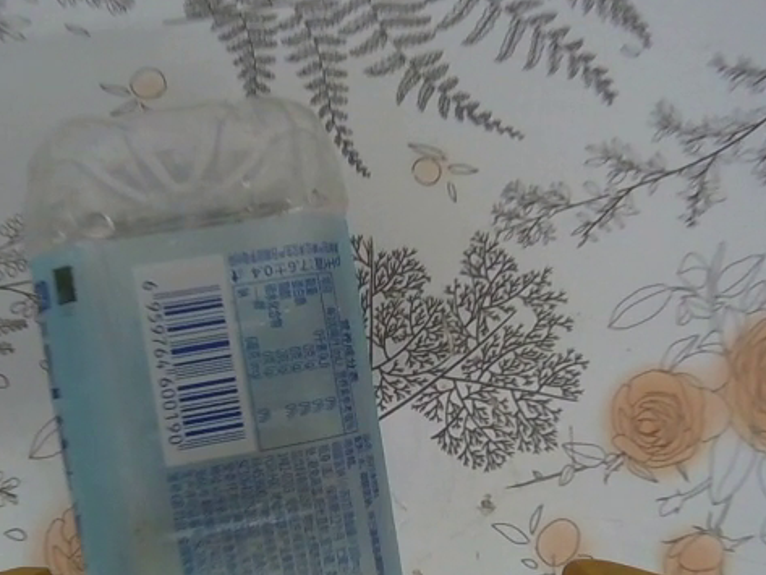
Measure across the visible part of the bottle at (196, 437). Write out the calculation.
True size ≈ 5.3 cm
Edges: (63, 458), (374, 411)
Apparent size = √((374 - 63)² + (458 - 411)²) = 315 px
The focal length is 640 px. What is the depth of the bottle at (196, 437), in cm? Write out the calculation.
Distance from the camera = focal length × true size / apparent size = 640 × 5.3 / 315 = 10.8 cm
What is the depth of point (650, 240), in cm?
17.1
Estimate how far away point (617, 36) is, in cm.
17.2
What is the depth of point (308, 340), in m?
0.106
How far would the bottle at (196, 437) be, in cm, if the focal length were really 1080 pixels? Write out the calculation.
Distance from the camera = focal length × true size / apparent size = 1080 × 5.3 / 315 = 18.2 cm
